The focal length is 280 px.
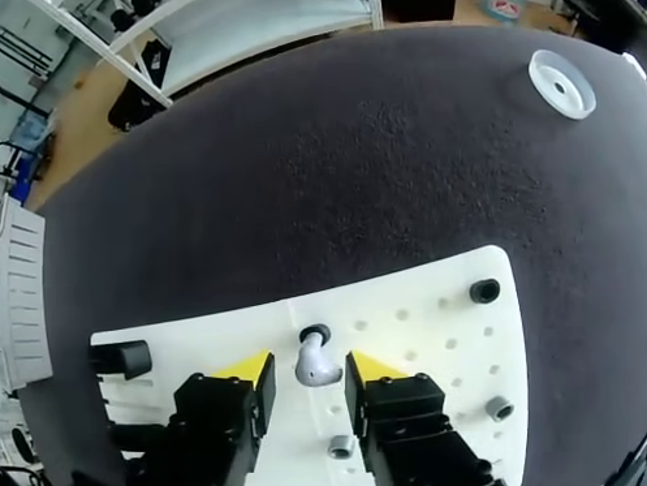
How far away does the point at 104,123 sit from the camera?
1459 mm

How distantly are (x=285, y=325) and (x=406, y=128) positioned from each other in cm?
12.7

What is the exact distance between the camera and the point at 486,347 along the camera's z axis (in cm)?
11.0

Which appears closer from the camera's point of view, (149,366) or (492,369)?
(492,369)

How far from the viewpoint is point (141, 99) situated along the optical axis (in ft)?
3.631

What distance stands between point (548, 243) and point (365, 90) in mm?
143

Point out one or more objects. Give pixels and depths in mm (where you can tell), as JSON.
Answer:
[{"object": "white disc", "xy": [563, 82]}, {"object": "pale earbud", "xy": [318, 364], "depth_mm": 93}]

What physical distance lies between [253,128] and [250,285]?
0.331 feet

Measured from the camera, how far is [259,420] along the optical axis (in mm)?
78

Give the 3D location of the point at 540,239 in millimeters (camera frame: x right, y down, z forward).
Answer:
(121, -4, 118)

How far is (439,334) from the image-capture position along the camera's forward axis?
11.6cm

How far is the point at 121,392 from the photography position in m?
0.145

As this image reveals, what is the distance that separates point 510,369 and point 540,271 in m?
0.055

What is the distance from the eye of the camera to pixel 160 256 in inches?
6.39

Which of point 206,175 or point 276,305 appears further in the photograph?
point 206,175

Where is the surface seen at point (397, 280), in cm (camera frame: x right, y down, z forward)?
(3.5, 1.7, 12.4)

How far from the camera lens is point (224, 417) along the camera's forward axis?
0.208ft
